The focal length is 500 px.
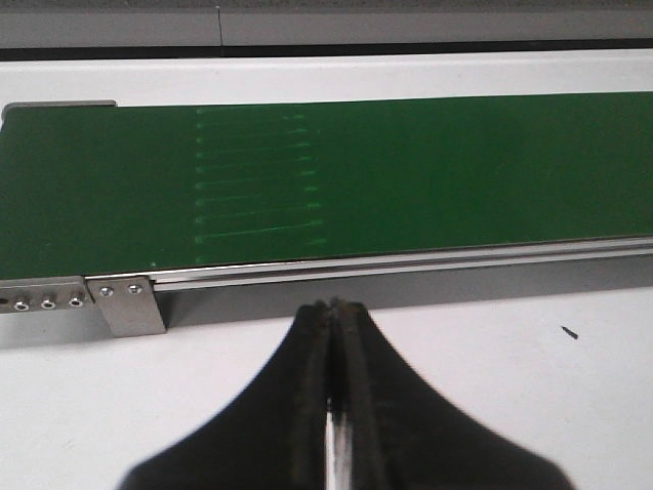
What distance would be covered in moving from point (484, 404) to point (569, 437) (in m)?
0.054

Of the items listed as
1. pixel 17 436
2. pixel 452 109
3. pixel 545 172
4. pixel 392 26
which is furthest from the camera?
pixel 392 26

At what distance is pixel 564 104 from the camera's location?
0.413 m

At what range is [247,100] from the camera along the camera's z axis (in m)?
0.495

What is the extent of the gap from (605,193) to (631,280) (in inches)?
3.49

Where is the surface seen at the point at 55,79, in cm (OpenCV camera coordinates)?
(-26.5, -16.2, 49.1)

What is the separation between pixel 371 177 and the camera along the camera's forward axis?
35.0 cm

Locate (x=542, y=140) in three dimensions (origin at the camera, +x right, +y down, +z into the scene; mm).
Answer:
(167, -80, 386)

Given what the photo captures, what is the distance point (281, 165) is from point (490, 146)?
6.27 inches

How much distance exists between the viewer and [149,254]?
0.300 metres

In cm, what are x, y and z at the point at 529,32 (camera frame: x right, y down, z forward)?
(23.6, -24.7, 57.7)

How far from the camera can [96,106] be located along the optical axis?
37.3 cm

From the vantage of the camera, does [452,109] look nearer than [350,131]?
No

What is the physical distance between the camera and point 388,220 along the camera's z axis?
1.075 ft

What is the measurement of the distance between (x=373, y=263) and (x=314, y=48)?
333 millimetres

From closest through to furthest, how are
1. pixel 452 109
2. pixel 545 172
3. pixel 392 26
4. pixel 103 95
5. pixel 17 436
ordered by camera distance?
1. pixel 17 436
2. pixel 545 172
3. pixel 452 109
4. pixel 103 95
5. pixel 392 26

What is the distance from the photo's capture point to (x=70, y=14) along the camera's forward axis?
48.4 cm

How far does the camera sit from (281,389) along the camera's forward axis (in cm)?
8.1

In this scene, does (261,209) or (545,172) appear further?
(545,172)

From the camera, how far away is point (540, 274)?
39.7cm

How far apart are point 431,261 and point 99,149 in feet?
0.782

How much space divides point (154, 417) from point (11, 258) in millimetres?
124

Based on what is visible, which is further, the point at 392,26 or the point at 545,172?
the point at 392,26
